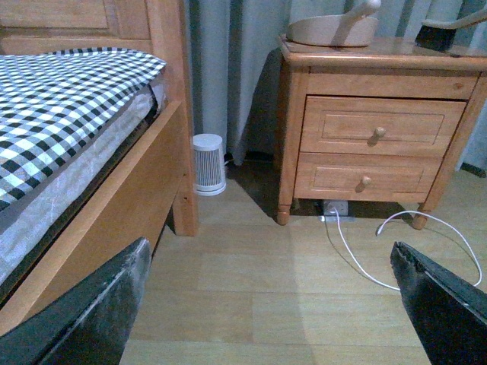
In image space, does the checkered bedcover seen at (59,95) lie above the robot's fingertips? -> yes
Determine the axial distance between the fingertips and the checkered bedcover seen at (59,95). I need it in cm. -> ~28.0 cm
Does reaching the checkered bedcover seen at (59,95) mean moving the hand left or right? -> left
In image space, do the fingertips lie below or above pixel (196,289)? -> above
